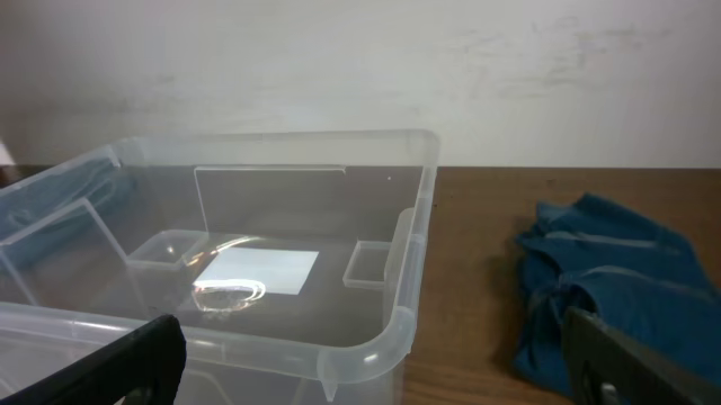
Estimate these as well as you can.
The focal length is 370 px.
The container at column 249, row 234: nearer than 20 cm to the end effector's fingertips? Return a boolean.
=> False
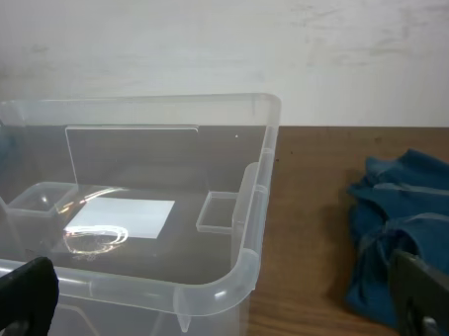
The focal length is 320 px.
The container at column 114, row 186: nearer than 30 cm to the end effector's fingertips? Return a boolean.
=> False
